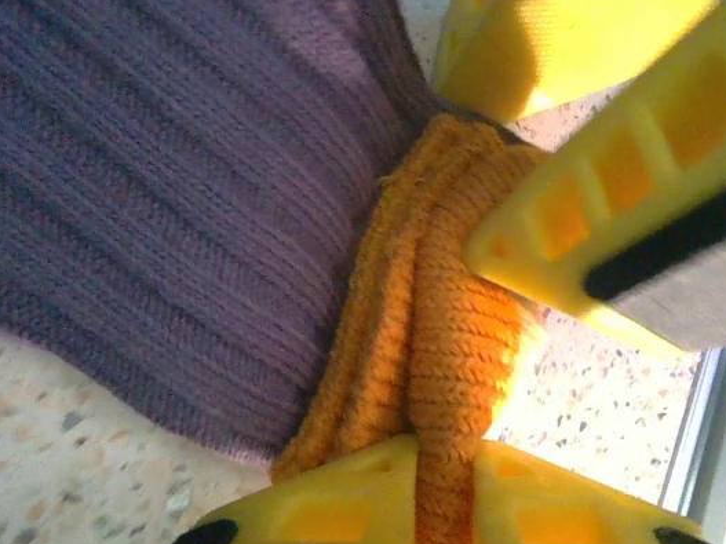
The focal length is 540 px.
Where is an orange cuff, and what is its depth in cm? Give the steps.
Location: (437, 302)
Endpoints: (337, 332), (511, 378)
Size in pixels = sqrt((511 - 337)^2 + (378 - 332)^2) = 180 px
Actual size: about 3.2 cm
Distance from the camera = focal length * actual size / size in pixels = 540 * 3.2 / 180 = 9.6 cm
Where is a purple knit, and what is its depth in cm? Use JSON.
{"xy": [175, 150], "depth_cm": 8.2}
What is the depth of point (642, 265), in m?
0.062
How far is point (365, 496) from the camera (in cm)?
7.0
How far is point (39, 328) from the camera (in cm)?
7.5
